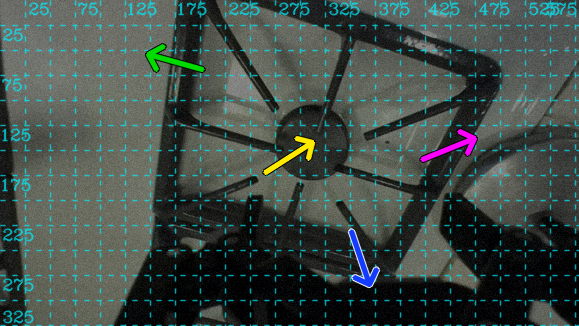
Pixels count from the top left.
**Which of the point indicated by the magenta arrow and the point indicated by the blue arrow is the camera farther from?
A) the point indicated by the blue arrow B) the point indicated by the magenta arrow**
B

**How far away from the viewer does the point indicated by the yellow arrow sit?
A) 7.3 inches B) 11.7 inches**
B

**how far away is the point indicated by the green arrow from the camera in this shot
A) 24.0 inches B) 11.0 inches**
B

